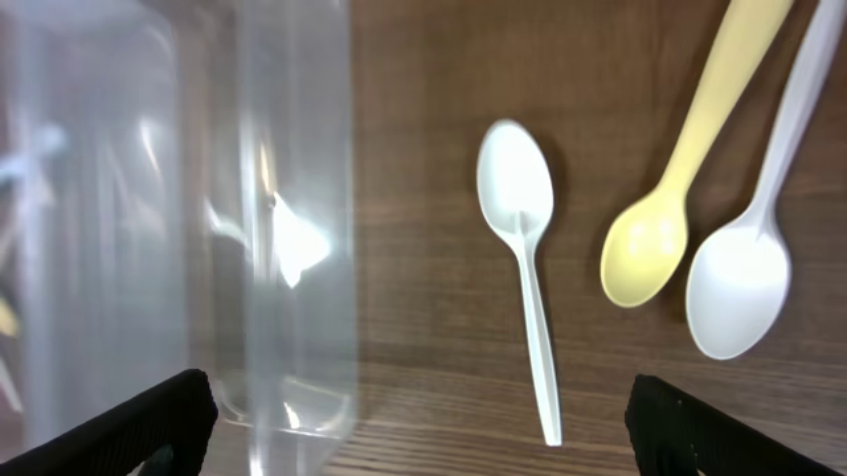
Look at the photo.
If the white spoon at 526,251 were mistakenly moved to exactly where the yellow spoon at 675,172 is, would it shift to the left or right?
Right
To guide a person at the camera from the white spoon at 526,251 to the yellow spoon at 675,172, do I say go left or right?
Right
